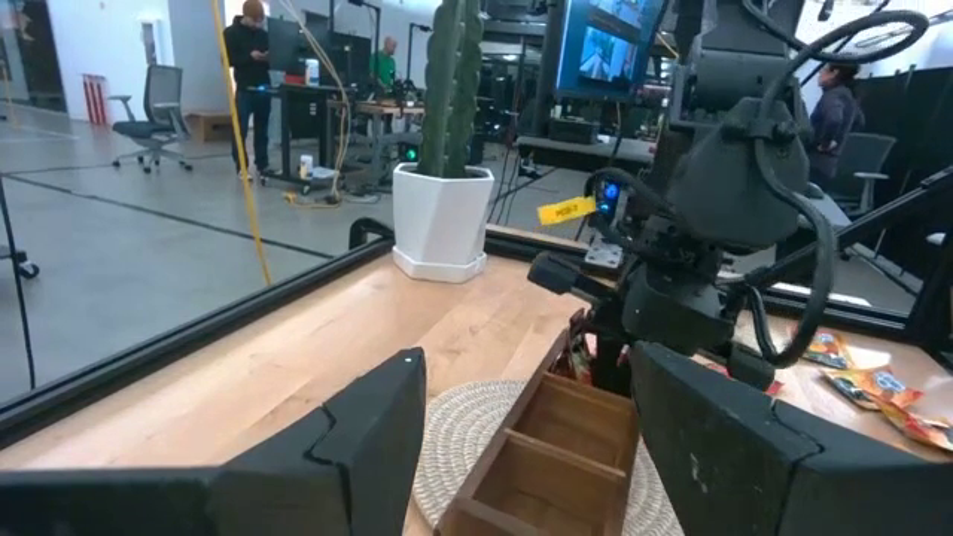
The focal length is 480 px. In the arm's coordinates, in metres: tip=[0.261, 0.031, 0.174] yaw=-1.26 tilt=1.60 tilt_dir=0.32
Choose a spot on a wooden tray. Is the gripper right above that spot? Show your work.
Wooden tray: pixel (581, 426)
Spot straight below the gripper: below the picture
Error right in the picture ≈ 0.073 m
Error up in the picture ≈ 0.173 m
Picture right, in the arm's axes = (cos(yaw), sin(yaw)) = (cos(-1.26), sin(-1.26)) = (0.306, -0.952)
Picture up, in the arm's axes = (-sin(yaw), cos(yaw)) = (0.952, 0.306)
Move = error right × picture right + error up × picture up = 0.073 × (0.306, -0.952) + 0.173 × (0.952, 0.306) = (0.187, -0.017) m
Target = tip + move = (0.261, 0.031) + (0.187, -0.017) = (0.448, 0.014) m
Length of the move = √(0.187² + (-0.017)²) = 0.188 m
Lined up (within 0.02 m)? 0.188 ≥ 0.02, so no
